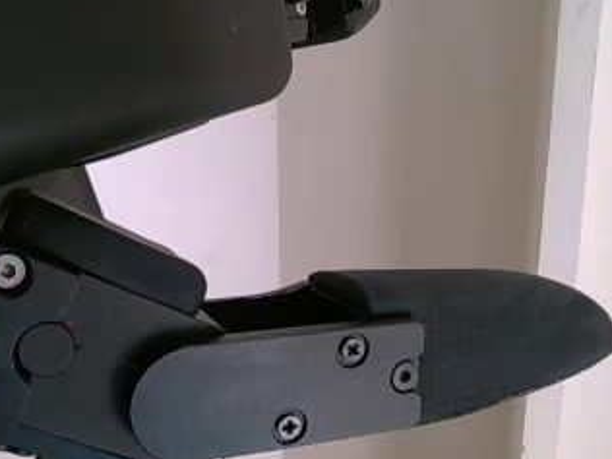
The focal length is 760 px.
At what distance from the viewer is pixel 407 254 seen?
0.572 meters

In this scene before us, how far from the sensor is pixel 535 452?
0.551m

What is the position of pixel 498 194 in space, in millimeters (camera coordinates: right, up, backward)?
(132, 24, -544)

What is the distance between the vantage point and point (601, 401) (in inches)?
22.61

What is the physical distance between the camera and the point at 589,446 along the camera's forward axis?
0.584 meters

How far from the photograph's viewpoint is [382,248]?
577mm

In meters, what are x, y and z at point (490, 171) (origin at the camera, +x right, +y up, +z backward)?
(0.126, 0.040, -0.542)

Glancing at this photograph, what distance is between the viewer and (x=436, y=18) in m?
0.530

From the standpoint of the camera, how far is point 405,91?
547mm

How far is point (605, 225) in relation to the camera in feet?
1.767

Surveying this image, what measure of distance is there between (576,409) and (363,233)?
20.2 centimetres

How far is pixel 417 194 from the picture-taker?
1.841 ft

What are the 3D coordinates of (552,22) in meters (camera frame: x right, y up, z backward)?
(0.151, 0.127, -0.490)
